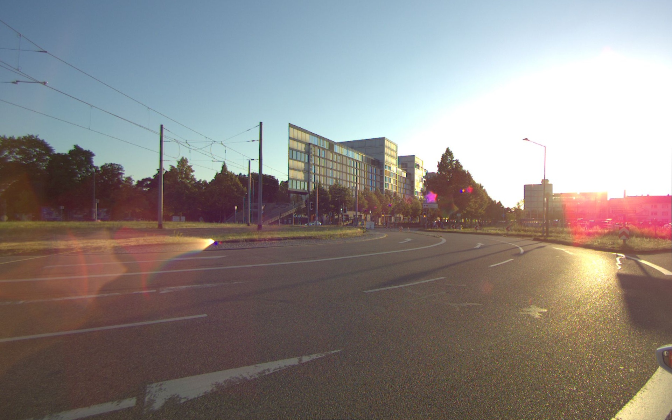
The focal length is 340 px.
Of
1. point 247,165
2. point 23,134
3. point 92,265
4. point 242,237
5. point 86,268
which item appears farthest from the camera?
point 23,134

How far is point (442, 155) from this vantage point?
6668 centimetres

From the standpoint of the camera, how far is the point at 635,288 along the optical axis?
294 inches

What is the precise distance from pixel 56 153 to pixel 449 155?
8133 centimetres

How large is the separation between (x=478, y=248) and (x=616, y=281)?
7576 millimetres

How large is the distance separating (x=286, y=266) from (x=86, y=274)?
4.44 m

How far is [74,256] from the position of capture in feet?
33.5

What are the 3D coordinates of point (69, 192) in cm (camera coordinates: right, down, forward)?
(-5373, -382, 6872)

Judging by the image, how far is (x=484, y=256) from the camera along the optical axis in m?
12.8

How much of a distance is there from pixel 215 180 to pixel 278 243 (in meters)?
61.9

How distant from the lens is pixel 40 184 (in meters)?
70.2

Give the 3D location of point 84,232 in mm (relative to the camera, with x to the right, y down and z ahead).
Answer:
(-14315, 1071, 19412)

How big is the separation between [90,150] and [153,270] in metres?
82.3

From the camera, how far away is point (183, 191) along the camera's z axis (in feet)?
219

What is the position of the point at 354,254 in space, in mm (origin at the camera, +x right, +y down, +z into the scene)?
(565, 1418, 11941)

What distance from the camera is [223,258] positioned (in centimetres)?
1035

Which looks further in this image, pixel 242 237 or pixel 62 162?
pixel 62 162

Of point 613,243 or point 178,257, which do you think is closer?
point 178,257

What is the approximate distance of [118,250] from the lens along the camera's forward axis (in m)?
11.7

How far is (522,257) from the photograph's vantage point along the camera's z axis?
1253 centimetres

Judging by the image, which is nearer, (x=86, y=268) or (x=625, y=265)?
(x=86, y=268)

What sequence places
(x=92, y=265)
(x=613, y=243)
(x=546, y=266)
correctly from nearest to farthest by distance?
1. (x=92, y=265)
2. (x=546, y=266)
3. (x=613, y=243)

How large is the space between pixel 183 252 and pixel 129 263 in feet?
8.06
